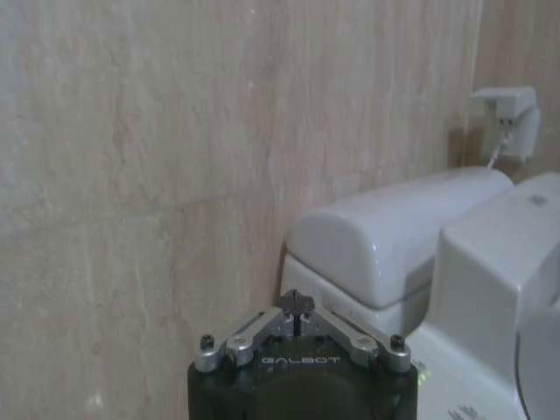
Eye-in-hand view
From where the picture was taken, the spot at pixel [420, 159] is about 0.654 m away.
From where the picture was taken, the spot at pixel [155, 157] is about 0.296 m away.
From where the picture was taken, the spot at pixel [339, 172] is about 0.482 m away.
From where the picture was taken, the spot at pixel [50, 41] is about 0.234 m away.
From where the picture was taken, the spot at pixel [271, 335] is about 0.144 m away.
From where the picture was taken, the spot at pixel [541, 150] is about 0.688 m away.
